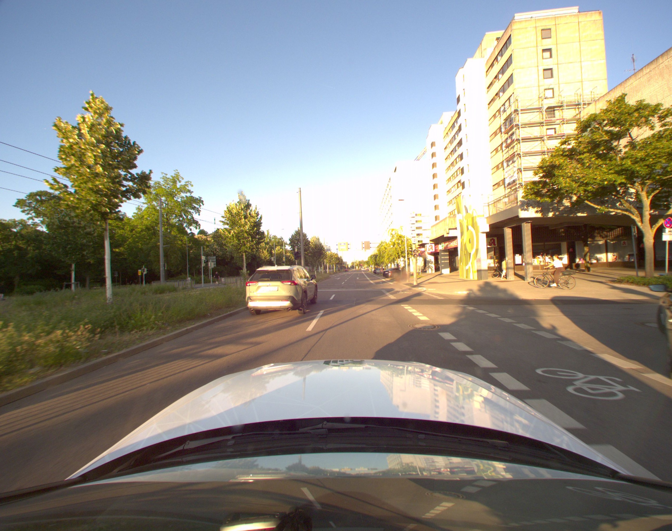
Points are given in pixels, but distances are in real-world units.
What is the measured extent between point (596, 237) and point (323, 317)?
3430 centimetres

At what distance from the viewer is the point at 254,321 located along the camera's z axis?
24.0ft

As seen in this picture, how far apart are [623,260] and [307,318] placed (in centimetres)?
3499

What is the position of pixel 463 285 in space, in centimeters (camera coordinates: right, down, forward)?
(878, 151, 1795)

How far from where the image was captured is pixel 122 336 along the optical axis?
5.59 m

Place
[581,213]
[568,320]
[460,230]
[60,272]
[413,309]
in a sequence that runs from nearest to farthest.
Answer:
[568,320] < [413,309] < [581,213] < [460,230] < [60,272]

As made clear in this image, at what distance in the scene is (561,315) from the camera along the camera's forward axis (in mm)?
6871

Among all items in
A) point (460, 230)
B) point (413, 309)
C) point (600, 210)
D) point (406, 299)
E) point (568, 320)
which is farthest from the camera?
point (460, 230)

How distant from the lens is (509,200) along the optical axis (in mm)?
18701

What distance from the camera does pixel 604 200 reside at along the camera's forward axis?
16.4 metres

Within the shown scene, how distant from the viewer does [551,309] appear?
25.5 ft

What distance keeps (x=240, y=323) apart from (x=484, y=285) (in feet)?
51.7

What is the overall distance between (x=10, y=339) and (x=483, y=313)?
981 centimetres

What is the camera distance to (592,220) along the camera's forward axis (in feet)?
64.3

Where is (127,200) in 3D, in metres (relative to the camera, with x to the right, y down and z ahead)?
(-6.86, -2.02, 8.07)

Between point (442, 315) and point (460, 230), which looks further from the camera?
point (460, 230)

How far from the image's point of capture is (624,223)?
19675mm

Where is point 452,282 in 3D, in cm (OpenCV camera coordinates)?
(948, 152, 2142)

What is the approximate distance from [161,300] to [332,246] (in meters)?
49.1

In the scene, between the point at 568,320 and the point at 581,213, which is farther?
the point at 581,213

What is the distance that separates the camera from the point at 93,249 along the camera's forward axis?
717 inches

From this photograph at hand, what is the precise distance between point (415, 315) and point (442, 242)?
30.9 metres

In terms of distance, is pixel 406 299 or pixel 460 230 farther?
pixel 460 230
